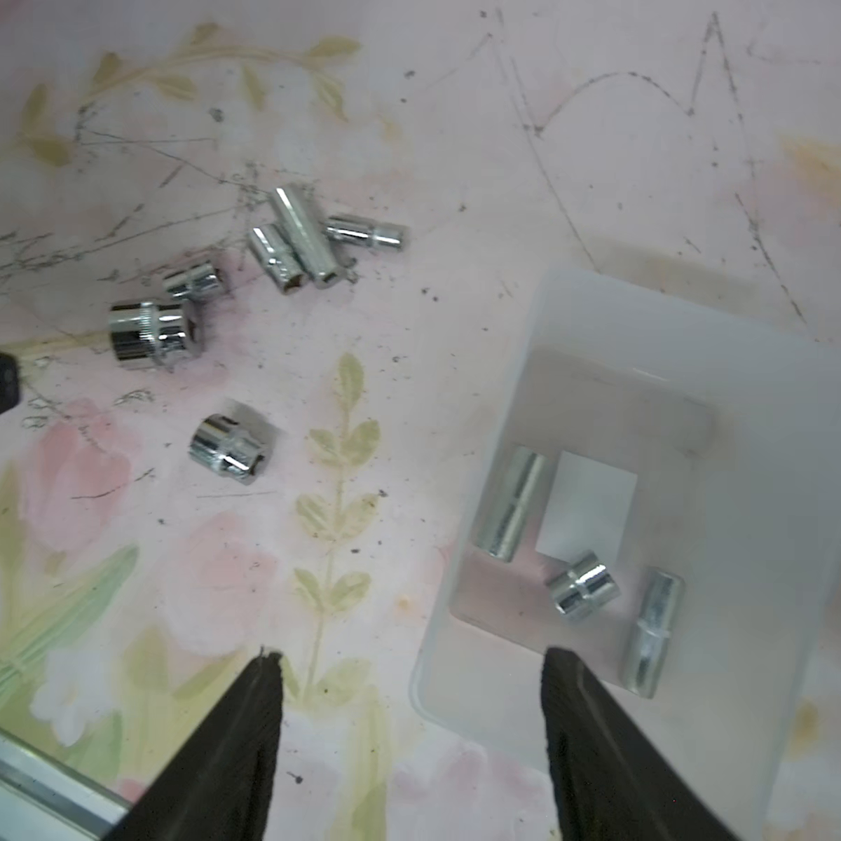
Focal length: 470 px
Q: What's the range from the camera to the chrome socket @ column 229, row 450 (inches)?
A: 8.5 inches
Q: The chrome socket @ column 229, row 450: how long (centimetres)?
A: 3.4 centimetres
